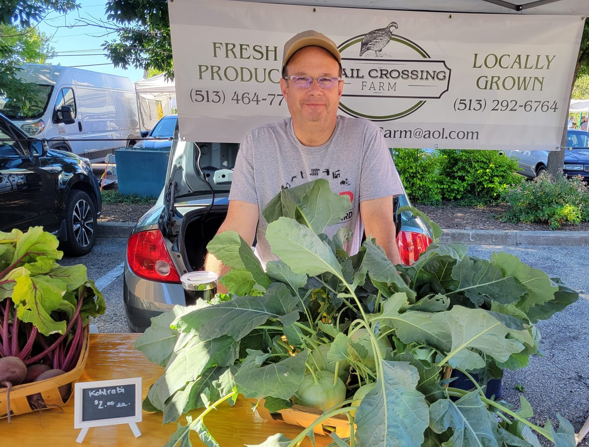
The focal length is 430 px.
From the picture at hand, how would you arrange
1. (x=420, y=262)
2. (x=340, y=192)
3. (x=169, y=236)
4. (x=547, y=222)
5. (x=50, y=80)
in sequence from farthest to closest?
(x=50, y=80)
(x=547, y=222)
(x=169, y=236)
(x=340, y=192)
(x=420, y=262)

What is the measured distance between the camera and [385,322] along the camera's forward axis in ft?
3.23

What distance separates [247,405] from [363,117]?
2368 mm

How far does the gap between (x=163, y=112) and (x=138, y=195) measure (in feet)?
48.3

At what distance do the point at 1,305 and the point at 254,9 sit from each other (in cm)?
229

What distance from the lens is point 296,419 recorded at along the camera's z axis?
3.55 ft

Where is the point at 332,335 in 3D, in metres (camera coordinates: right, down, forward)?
(0.09, 0.26, 1.02)

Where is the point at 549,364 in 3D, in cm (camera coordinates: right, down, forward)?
(204, 112, 344)

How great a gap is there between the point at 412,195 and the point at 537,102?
5796mm

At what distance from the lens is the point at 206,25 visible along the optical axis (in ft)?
9.25

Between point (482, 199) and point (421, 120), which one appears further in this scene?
point (482, 199)

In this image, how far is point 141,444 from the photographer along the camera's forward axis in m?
1.18

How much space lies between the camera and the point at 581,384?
3154mm

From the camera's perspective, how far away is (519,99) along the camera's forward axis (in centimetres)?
312

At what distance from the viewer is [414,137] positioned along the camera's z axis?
324 cm

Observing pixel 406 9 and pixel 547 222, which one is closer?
pixel 406 9

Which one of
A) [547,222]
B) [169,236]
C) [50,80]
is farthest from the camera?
[50,80]

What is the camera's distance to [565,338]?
151 inches

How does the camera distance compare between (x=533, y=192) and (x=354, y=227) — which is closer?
(x=354, y=227)

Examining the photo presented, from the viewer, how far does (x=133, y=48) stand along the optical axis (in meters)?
8.41

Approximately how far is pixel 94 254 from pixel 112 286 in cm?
141

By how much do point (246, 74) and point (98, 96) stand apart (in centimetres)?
1264

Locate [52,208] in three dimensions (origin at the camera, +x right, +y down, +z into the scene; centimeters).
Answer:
(-300, -18, 534)
